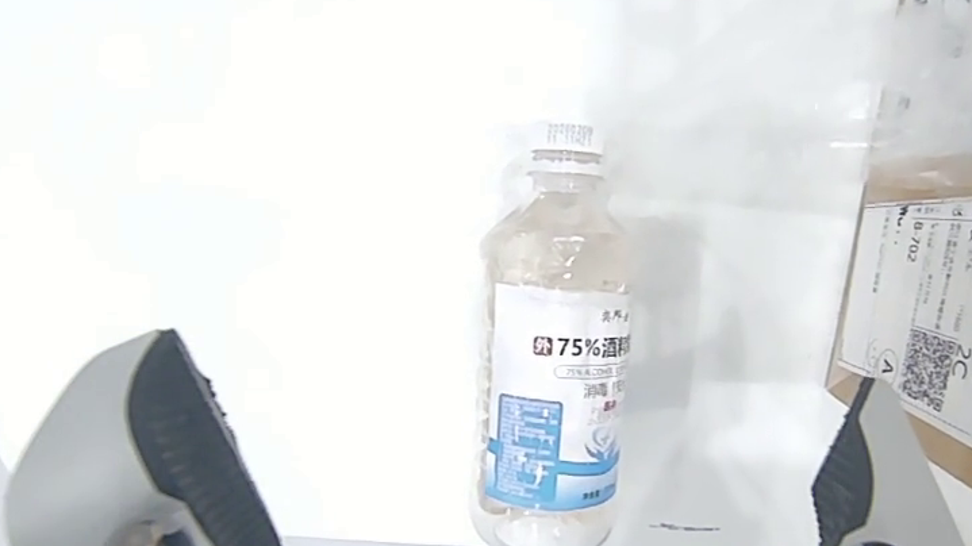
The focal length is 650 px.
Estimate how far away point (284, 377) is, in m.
0.319
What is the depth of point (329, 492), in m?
0.335
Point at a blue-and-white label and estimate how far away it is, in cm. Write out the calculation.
Position in the image: (559, 349)
Endpoints: (551, 510), (563, 290)
Size in pixels = sqrt((563 - 551)^2 + (510 - 290)^2) = 220 px
Real size ≈ 8.8 cm
Distance from the camera = focal length * real size / size in pixels = 650 * 8.8 / 220 = 26.0 cm
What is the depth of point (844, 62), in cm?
28.1
